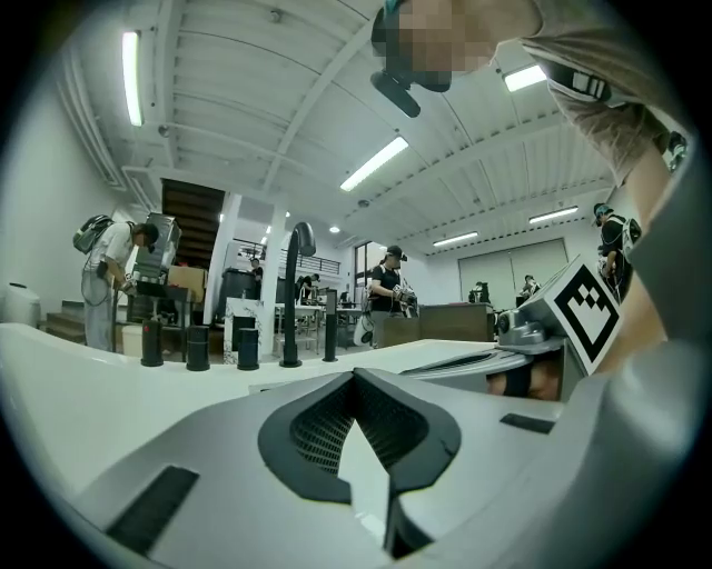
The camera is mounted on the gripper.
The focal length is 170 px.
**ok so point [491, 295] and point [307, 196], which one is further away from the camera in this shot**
point [491, 295]

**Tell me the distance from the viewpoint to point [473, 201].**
around 2.85 m

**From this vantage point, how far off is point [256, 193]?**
around 2.51 m

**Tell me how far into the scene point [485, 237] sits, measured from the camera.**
around 4.25 m

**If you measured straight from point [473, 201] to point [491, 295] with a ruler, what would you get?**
around 3.15 m

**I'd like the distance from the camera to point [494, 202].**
around 2.74 m

